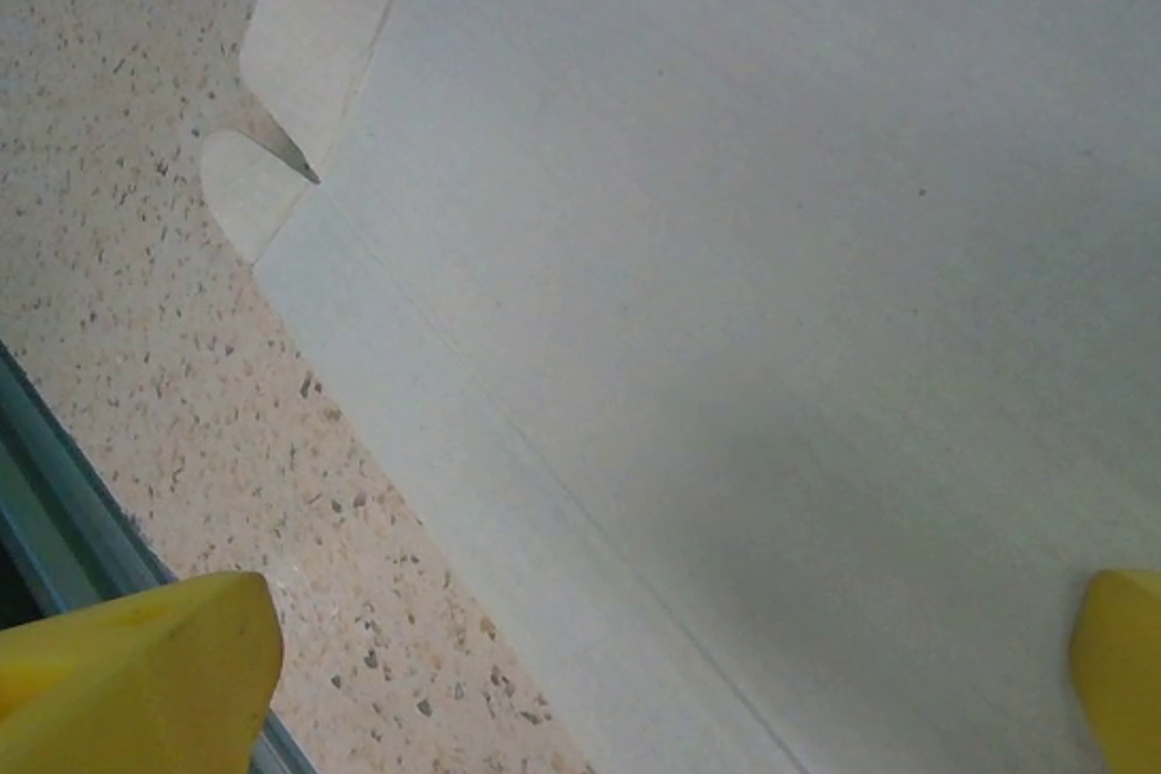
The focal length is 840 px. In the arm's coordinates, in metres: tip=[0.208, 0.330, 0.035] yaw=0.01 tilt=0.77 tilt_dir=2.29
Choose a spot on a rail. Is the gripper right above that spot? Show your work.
Rail: at (47, 530)
Spot straight below the gripper: (786, 568)
Offset right in the picture ≈ -0.249 m
Offset up in the picture ≈ -0.017 m (as if seen from straight overhead; perspective puts the point's pixel above the landing spot)
Picture right, in the arm's axes = (cos(yaw), sin(yaw)) = (cos(0.01), sin(0.01)) = (1.000, 0.010)
Picture up, in the arm's axes = (-sin(yaw), cos(yaw)) = (-0.010, 1.000)
Move = offset right × picture right + offset up × picture up = -0.249 × (1.000, 0.010) + (-0.017) × (-0.010, 1.000) = (-0.249, -0.019) m
New position = tip + move = (0.208, 0.330) + (-0.249, -0.019) = (-0.041, 0.311) m
Length of the move = √((-0.249)² + (-0.019)²) = 0.250 m
Lined up (within 0.02 m)? 0.250 ≥ 0.02, so no
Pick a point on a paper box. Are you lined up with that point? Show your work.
Paper box: at (832, 213)
Spot straight below the gripper: (786, 568)
Offset right in the picture ≈ 0.008 m
Offset up in the picture ≈ 0.050 m
Picture right, in the arm's axes = (cos(yaw), sin(yaw)) = (cos(0.01), sin(0.01)) = (1.000, 0.010)
Picture up, in the arm's axes = (-sin(yaw), cos(yaw)) = (-0.010, 1.000)
Move = offset right × picture right + offset up × picture up = 0.008 × (1.000, 0.010) + 0.050 × (-0.010, 1.000) = (0.007, 0.050) m
New position = tip + move = (0.208, 0.330) + (0.007, 0.050) = (0.215, 0.380) m
Length of the move = √(0.007² + 0.050²) = 0.050 m
Lined up (within 0.02 m)? 0.050 ≥ 0.02, so no
